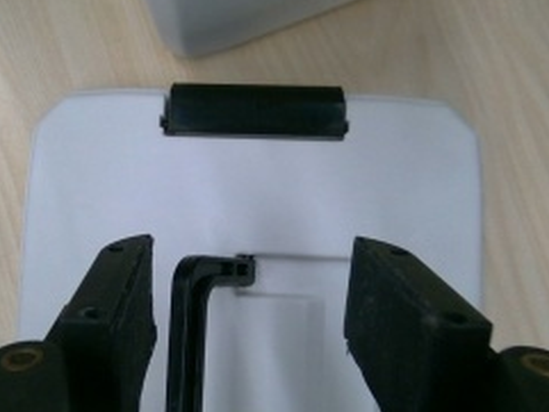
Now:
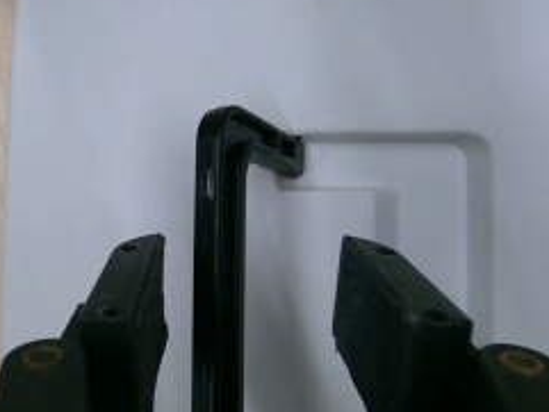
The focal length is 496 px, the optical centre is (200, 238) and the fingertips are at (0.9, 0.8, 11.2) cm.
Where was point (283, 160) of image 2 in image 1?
[238, 279]
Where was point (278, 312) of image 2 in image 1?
[229, 390]
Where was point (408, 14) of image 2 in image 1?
[338, 165]
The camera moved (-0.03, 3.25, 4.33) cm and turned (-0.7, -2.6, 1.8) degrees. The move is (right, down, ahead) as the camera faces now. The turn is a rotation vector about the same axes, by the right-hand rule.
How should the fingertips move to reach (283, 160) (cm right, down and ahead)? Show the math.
Same point in image 1: (238, 279)
Lens distortion: small
Without the rotation = (238, 279) rotated by (0.7, 2.6, -1.8) degrees = (262, 272)
Disparity in y = 272 − 160 = 112 px
Pixels from centre = 272 − 238 = 34 px
Depth = (focal length × move down − pixels from centre × move ahead) / disparity = (496 × 3.25 − 34 × 4.33) / 112 = (1612 − 147.22) / 112 = 1464.78 / 112 = 13.1 cm
Right of the camera = (x − centre x) × depth / focal length = (283 − 200) × 13.1 / 496 = 2.2 cm
Down from the camera = (y − centre y) × depth / focal length = (160 − 238) × 13.1 / 496 = -2.1 cm
Offset = (right, down, depth) − fingertips = (2.2, -2.1, 13.1) − (0.9, 0.8, 11.2) = (1.3, -2.9, 1.9) cm
Between the fingers? no
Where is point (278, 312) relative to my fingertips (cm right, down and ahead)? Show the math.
Same point in image 1: (229, 390)
Lens distortion: small
Without the rotation = (229, 390) rotated by (0.7, 2.6, -1.8) degrees = (256, 383)
Disparity in y = 383 − 312 = 71 px
Pixels from centre = 383 − 238 = 145 px
Depth = (focal length × move down − pixels from centre × move ahead) / disparity = (496 × 3.25 − 145 × 4.33) / 71 = (1612 − 627.85) / 71 = 984.15 / 71 = 13.9 cm
Right of the camera = (x − centre x) × depth / focal length = (278 − 200) × 13.9 / 496 = 2.2 cm
Down from the camera = (y − centre y) × depth / focal length = (312 − 238) × 13.9 / 496 = 2.1 cm
Offset = (right, down, depth) − fingertips = (2.2, 2.1, 13.9) − (0.9, 0.8, 11.2) = (1.3, 1.3, 2.7) cm
Between the fingers? no
